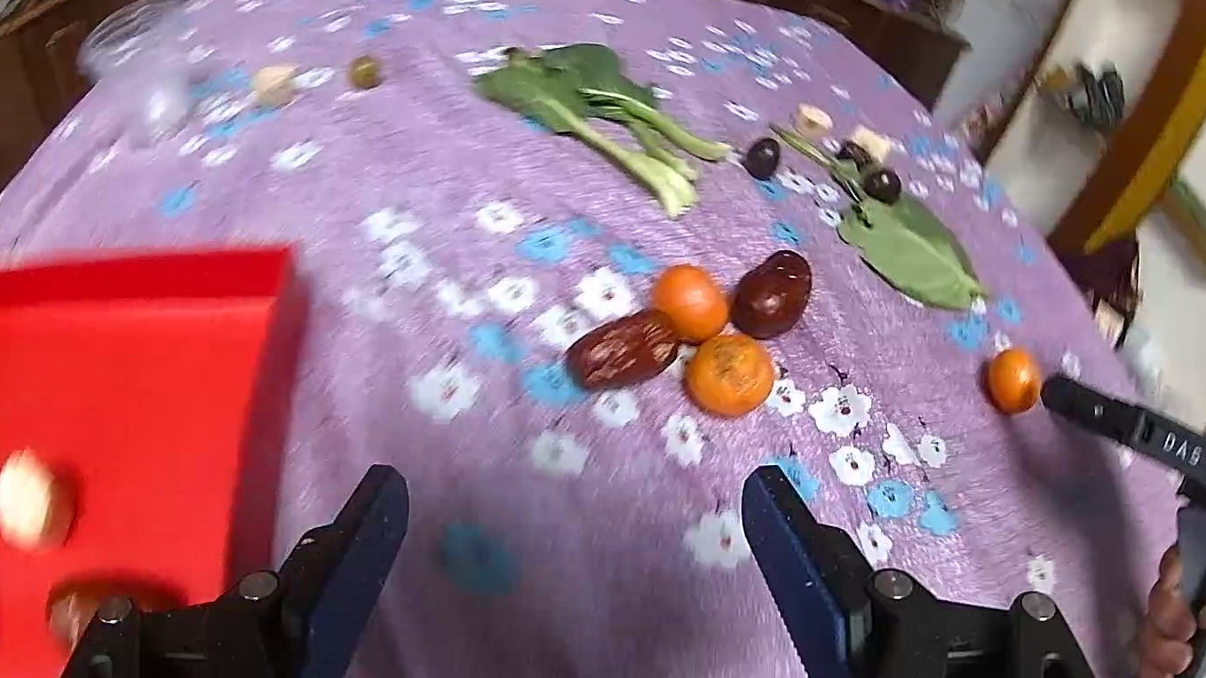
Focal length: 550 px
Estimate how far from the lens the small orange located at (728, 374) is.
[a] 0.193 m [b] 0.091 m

a

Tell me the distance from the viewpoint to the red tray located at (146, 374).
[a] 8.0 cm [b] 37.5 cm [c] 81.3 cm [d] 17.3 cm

d

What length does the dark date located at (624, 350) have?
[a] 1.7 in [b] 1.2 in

a

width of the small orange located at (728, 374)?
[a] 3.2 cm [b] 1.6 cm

a

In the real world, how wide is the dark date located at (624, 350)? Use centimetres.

2.4 cm

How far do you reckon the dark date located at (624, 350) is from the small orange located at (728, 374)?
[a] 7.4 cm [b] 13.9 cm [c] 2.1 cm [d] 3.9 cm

d

